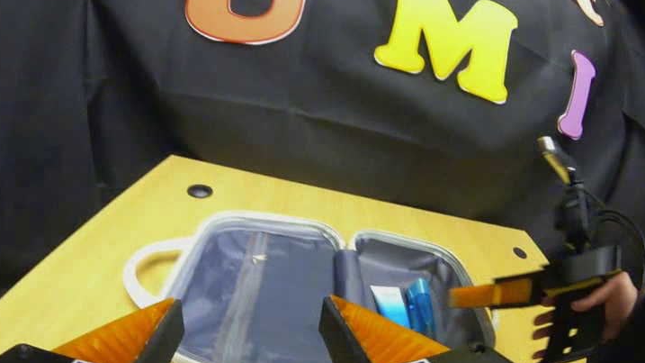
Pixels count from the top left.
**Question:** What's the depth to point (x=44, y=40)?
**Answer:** 0.303m

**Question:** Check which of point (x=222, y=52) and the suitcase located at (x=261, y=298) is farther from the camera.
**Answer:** point (x=222, y=52)

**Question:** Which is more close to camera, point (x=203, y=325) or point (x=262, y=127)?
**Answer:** point (x=203, y=325)

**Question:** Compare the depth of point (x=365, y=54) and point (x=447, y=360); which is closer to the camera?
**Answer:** point (x=447, y=360)

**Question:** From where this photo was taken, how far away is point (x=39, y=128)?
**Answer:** 0.373m

